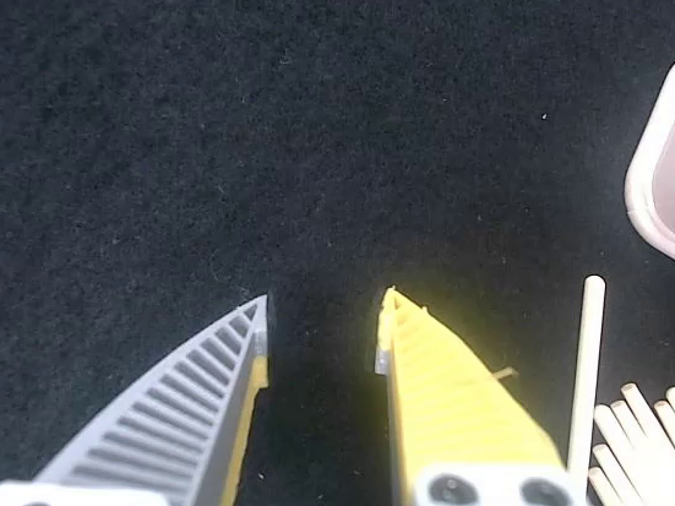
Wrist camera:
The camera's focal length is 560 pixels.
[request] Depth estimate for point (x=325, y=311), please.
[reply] Approx. 15.3 cm.
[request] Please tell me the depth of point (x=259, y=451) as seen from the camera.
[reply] Approx. 14.6 cm.
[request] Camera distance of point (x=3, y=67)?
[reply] Approx. 14.4 cm.
